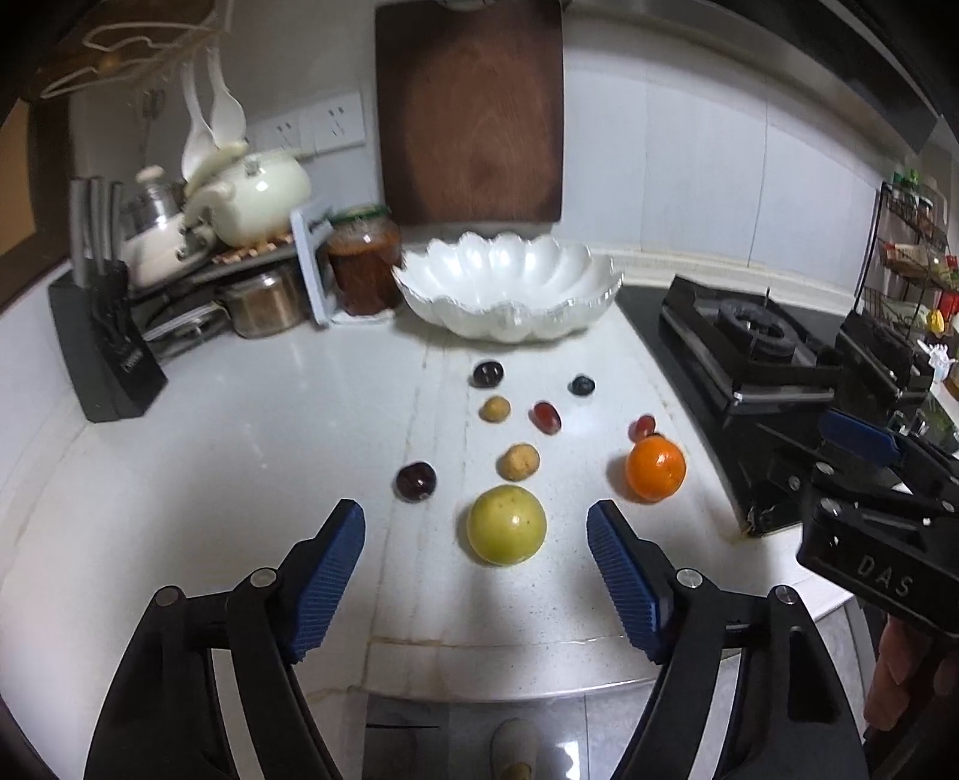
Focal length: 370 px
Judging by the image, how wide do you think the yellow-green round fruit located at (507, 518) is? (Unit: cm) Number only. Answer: 4.5
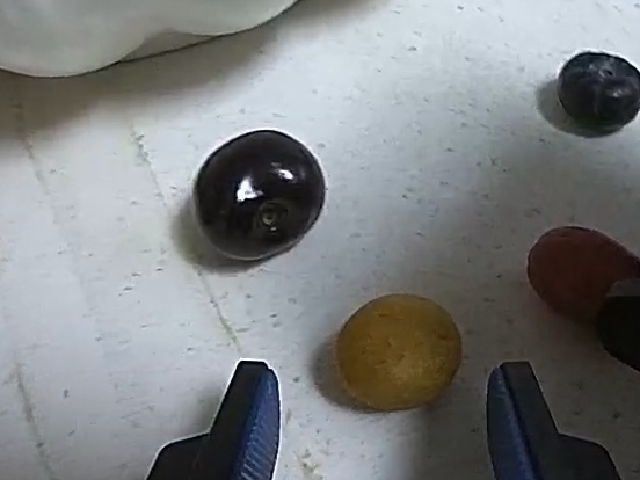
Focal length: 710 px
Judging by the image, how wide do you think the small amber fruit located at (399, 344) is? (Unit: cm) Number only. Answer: 2.2
